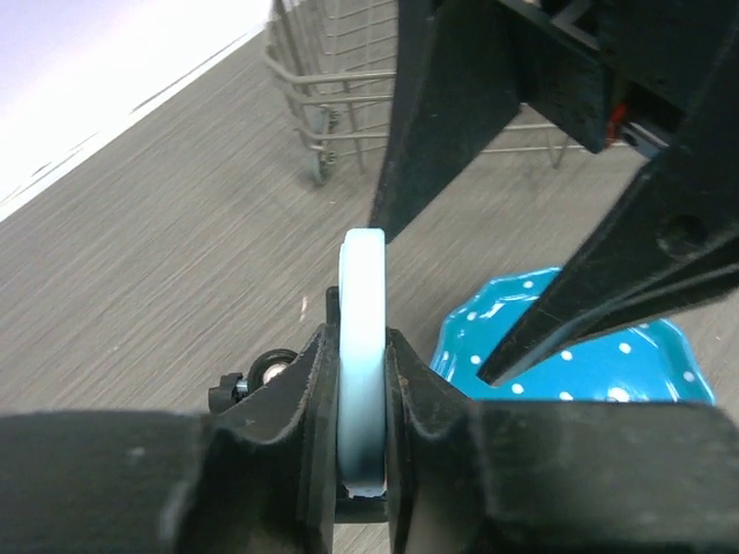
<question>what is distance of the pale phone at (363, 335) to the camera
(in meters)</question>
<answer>0.116 meters</answer>
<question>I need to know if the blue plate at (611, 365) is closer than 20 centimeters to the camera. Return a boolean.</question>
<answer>False</answer>
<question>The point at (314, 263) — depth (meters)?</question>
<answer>0.420 meters</answer>
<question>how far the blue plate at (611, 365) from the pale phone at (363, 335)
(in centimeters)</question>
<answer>29.2 centimeters</answer>
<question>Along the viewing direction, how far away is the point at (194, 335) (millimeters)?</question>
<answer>404 millimeters</answer>
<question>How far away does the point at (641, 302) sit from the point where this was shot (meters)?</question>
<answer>0.135 meters</answer>
